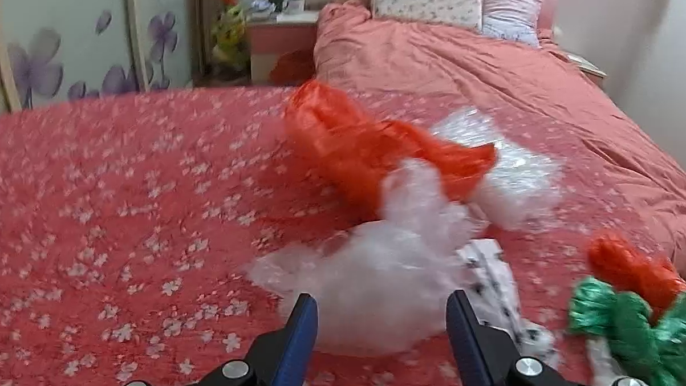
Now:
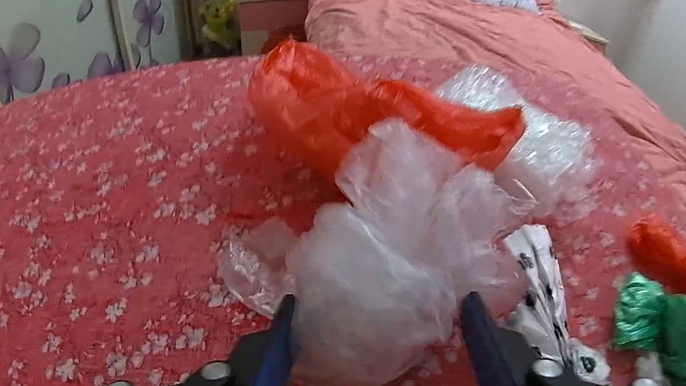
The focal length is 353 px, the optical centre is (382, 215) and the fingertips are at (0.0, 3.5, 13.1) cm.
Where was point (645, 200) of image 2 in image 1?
[610, 221]
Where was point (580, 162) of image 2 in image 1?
[548, 188]
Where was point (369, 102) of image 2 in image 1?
[382, 138]
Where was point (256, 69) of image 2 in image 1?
[286, 103]
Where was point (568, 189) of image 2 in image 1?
[536, 209]
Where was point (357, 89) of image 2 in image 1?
[371, 127]
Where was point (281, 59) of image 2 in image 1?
[308, 96]
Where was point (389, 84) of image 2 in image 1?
[396, 124]
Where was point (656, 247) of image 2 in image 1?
[613, 257]
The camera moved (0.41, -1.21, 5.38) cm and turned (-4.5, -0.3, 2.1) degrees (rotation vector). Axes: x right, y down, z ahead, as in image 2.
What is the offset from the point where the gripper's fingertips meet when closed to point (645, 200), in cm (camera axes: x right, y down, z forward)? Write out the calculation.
Match in image 1: (610, 221)
Lens distortion: too large to triangulate
Estimated depth: about 22.5 cm
Right of the camera: about 21.2 cm
Down from the camera: about -1.1 cm
Offset = (right, down, depth) - fingertips = (21.2, -1.1, 22.5) - (0.0, 3.5, 13.1) = (21.2, -4.6, 9.4) cm
Between the fingers? no
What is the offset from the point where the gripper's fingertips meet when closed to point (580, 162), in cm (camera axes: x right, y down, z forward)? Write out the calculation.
Match in image 1: (548, 188)
Lens distortion: too large to triangulate
Estimated depth: about 19.2 cm
Right of the camera: about 12.3 cm
Down from the camera: about -3.3 cm
Offset = (right, down, depth) - fingertips = (12.3, -3.3, 19.2) - (0.0, 3.5, 13.1) = (12.3, -6.8, 6.1) cm
Between the fingers? no
